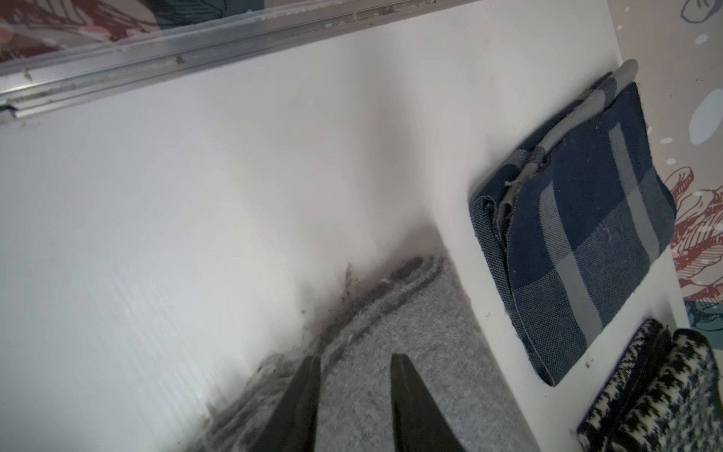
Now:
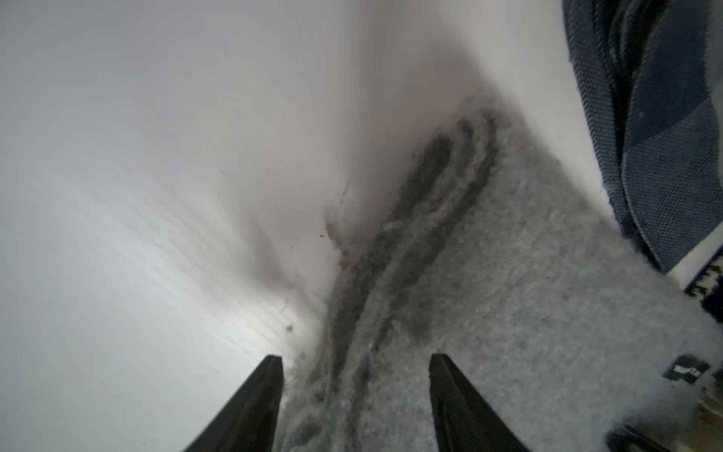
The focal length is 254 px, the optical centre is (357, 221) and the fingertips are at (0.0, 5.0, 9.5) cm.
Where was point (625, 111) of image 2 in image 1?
[507, 268]
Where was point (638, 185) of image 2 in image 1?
[526, 314]
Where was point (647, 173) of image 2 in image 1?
[530, 307]
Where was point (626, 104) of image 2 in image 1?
[506, 264]
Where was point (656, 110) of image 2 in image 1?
[523, 270]
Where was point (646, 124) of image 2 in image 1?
[519, 277]
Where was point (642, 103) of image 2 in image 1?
[513, 265]
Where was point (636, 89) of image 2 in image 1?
[507, 258]
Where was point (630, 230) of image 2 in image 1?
[527, 346]
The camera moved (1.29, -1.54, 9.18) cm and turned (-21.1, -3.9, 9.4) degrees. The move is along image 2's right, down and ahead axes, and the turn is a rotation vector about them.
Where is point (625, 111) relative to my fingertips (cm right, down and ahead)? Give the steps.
In image 1: (507, 268)
Lens distortion: small
Without the rotation = (507, 268) rotated by (21.1, 3.9, -9.4) degrees = (533, 145)
Parallax in x = 533 − 625 = -92 px
Pixels from centre = 533 − 357 = 176 px
Depth = (focal length × move right − pixels from centre × move ahead) / parallax = (254 × 1.29 − 176 × 9.18) / (-92) = (327.66 − 1615.68) / (-92) = -1288.02 / (-92) = 14.0 cm
Right of the camera ≈ 14.8 cm
Down from the camera ≈ -5.7 cm
Offset = (right, down, depth) − fingertips = (14.8, -5.7, 14.0) − (0.0, 5.0, 9.5) = (14.8, -10.7, 4.5) cm
If I closed now, would that point be between the fingertips? no
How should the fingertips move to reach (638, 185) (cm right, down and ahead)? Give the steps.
In image 1: (526, 314)
Lens distortion: small
Without the rotation = (526, 314) rotated by (21.1, 3.9, -9.4) degrees = (549, 189)
Parallax in x = 549 − 638 = -89 px
Pixels from centre = 549 − 357 = 192 px
Depth = (focal length × move right − pixels from centre × move ahead) / parallax = (254 × 1.29 − 192 × 9.18) / (-89) = (327.66 − 1762.56) / (-89) = -1434.9 / (-89) = 16.1 cm
Right of the camera ≈ 17.9 cm
Down from the camera ≈ -2.1 cm
Offset = (right, down, depth) − fingertips = (17.9, -2.1, 16.1) − (0.0, 5.0, 9.5) = (17.9, -7.1, 6.6) cm
If I closed now, would that point be between the fingertips? no
